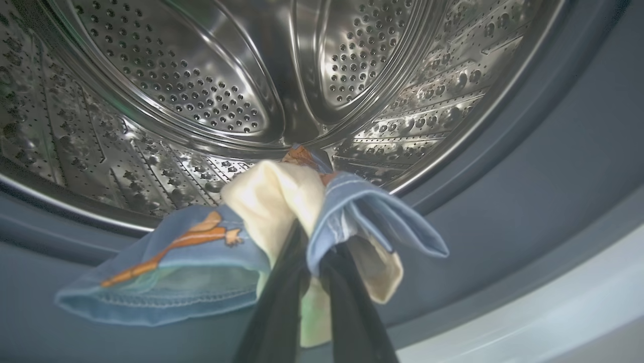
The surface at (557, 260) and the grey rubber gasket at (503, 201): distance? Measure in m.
0.033m
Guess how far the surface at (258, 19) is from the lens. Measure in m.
0.334m
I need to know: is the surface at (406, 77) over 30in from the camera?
no
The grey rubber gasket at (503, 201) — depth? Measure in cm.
11.8cm
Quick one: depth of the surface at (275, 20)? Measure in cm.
33.7cm
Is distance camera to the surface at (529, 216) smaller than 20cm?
yes
